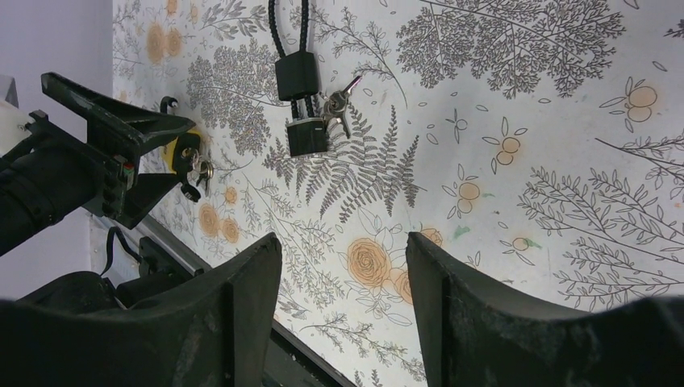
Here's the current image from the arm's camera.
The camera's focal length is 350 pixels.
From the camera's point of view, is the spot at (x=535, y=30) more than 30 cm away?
Nope.
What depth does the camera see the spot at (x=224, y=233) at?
Around 38.4 cm.
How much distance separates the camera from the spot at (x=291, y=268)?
Around 32.8 cm.
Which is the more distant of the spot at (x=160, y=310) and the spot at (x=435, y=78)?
The spot at (x=435, y=78).
